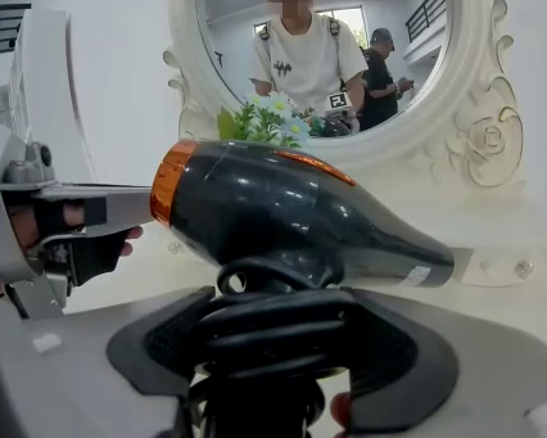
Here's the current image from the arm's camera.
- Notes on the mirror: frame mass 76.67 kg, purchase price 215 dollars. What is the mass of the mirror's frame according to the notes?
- The mirror's frame has a mass of 76.67 kg.
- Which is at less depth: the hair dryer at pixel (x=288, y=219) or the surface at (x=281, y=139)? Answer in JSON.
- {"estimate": "hair dryer at pixel (x=288, y=219)"}
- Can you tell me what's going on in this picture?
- A black hair dryer with orange trim is near a gripper's jaws in front of an ornate white mirror, which reflects two people and some flowers.
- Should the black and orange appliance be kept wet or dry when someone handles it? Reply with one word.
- Dry
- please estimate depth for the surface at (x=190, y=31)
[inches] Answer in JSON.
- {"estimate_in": 9.6}
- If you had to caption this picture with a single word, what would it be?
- Gripping
